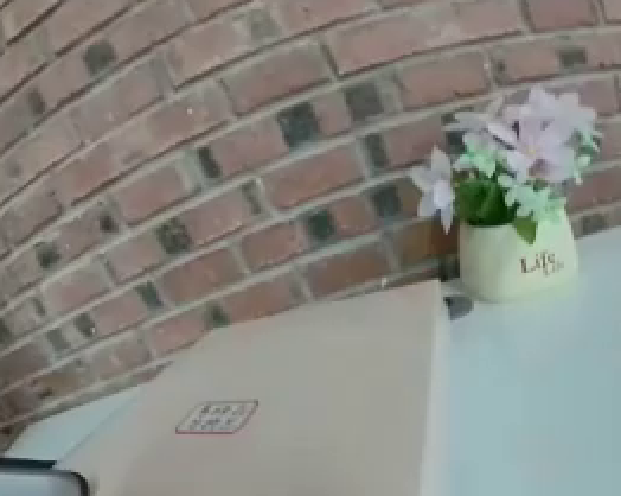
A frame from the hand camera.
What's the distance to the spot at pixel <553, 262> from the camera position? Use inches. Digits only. 12.3
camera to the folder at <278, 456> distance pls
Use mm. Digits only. 115
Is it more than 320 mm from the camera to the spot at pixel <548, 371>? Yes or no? No
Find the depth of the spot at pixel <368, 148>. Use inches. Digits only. 16.4
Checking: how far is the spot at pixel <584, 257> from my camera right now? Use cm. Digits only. 35.8
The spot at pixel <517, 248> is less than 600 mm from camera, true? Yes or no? Yes
